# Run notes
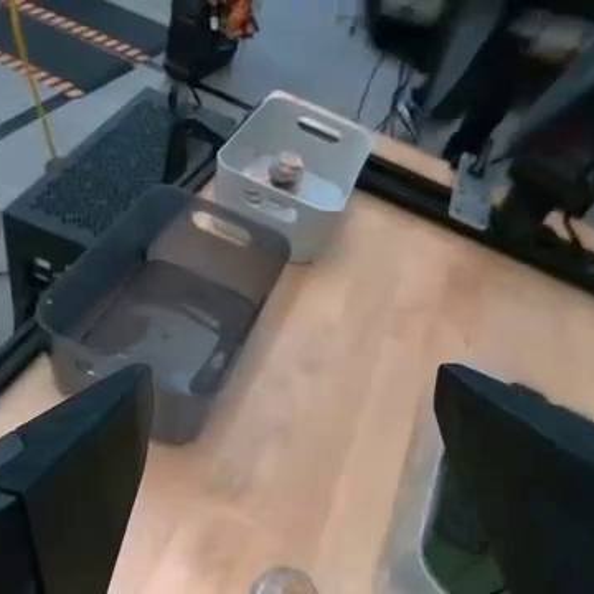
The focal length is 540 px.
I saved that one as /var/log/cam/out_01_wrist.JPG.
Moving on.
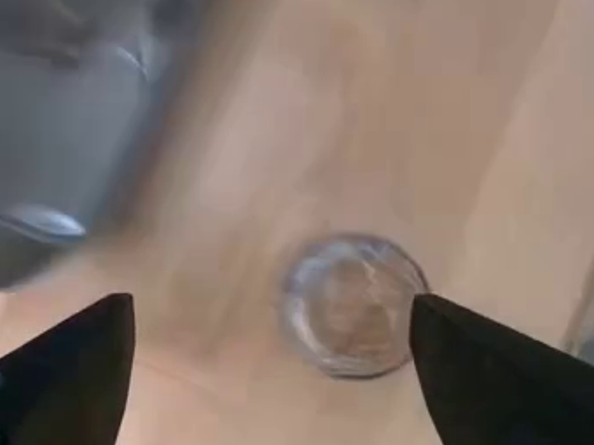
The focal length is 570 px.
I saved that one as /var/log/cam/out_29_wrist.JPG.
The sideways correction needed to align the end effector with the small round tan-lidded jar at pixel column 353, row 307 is 36 millimetres to the right.
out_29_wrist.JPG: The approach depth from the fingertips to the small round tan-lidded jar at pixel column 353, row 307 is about 83 millimetres.
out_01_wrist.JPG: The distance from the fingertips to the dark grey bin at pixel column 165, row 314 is 382 millimetres.
